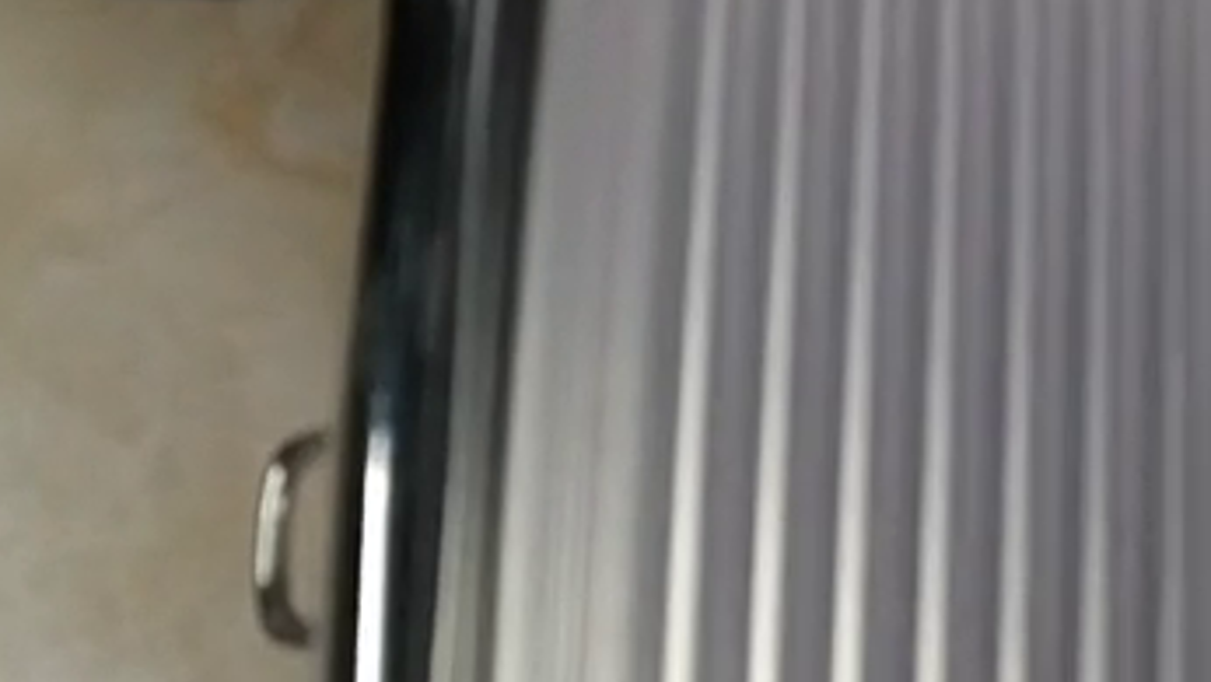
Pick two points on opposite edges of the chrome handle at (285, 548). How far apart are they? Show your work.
True span ≈ 1.9 cm
Edge pixels: (279, 641), (294, 435)
Span in pixels = √((294 − 279)² + (641 − 435)²) = 207 px
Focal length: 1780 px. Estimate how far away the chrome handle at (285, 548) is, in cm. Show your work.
Depth = focal length × true span ÷ span in pixels = 1780 × 1.9 ÷ 207 = 16.3 cm
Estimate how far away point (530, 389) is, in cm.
10.5
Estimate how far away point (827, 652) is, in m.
0.103
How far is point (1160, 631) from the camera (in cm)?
10.4
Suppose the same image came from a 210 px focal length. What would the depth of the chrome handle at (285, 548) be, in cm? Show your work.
Depth = focal length × true span ÷ span in pixels = 210 × 1.9 ÷ 207 = 1.9 cm
